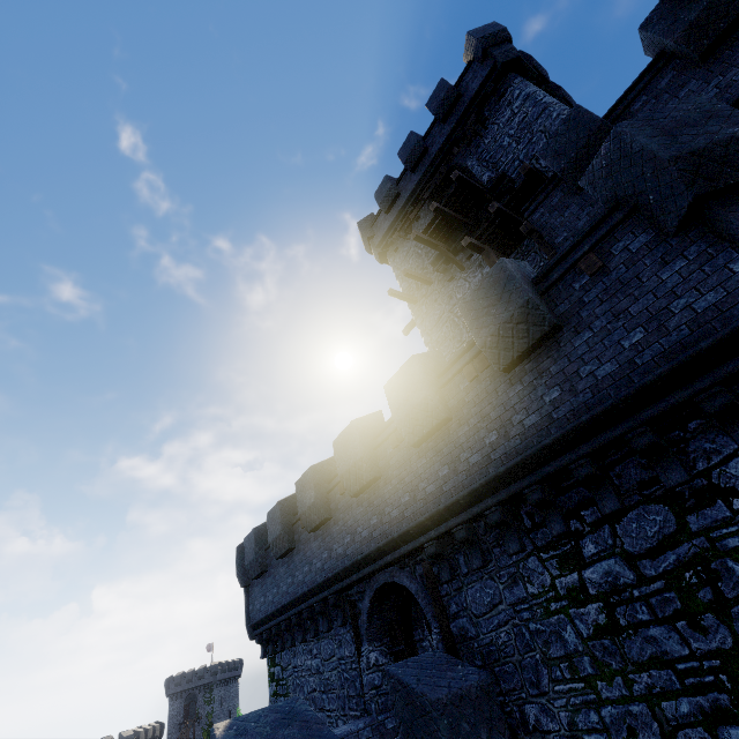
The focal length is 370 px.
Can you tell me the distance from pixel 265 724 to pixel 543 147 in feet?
44.8

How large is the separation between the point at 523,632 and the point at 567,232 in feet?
30.2

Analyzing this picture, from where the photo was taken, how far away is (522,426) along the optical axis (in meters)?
6.83

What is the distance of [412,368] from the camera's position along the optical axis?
351 inches

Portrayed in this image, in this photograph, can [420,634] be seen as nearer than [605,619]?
No

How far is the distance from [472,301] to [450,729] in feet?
23.6

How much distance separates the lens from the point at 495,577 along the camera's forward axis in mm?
7309

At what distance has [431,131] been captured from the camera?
61.6 feet

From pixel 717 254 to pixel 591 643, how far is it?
5.98 metres

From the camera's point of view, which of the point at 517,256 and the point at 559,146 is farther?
the point at 517,256

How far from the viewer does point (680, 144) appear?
5047 millimetres

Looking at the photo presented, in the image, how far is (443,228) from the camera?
15664 mm

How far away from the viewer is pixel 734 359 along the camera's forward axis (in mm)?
4645

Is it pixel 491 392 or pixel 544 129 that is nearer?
pixel 491 392

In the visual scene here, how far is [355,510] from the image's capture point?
10.9 metres

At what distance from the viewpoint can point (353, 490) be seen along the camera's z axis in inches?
416

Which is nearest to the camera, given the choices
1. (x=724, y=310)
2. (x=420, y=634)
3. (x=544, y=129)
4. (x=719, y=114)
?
(x=724, y=310)

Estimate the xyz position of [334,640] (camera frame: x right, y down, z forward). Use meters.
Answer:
(-1.10, 8.46, 11.54)

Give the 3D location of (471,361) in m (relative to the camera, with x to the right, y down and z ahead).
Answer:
(2.24, -0.16, 8.09)

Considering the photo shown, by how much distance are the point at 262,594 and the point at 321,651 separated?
4593mm

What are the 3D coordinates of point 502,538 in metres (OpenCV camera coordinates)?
(2.64, 3.35, 7.32)

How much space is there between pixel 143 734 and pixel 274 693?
6213 cm

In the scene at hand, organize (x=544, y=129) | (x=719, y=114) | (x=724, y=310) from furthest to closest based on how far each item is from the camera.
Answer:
(x=544, y=129) > (x=719, y=114) > (x=724, y=310)
